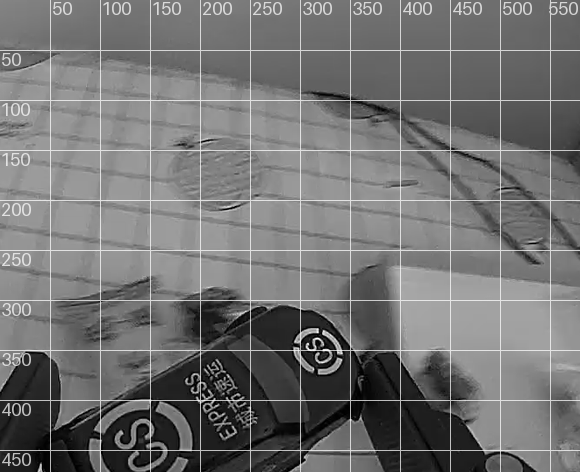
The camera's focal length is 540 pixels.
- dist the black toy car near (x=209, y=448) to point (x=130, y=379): 16 centimeters.
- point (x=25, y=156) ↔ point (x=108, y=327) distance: 16 centimeters.
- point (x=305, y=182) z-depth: 39 centimeters.
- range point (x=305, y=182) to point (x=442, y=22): 25 centimeters.
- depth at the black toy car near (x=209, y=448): 9 centimeters.
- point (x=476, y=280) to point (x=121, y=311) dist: 23 centimeters.
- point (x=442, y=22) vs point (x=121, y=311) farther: Point (x=442, y=22).
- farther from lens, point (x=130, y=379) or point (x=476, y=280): Point (x=476, y=280).
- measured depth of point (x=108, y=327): 25 centimeters.
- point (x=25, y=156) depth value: 33 centimeters.
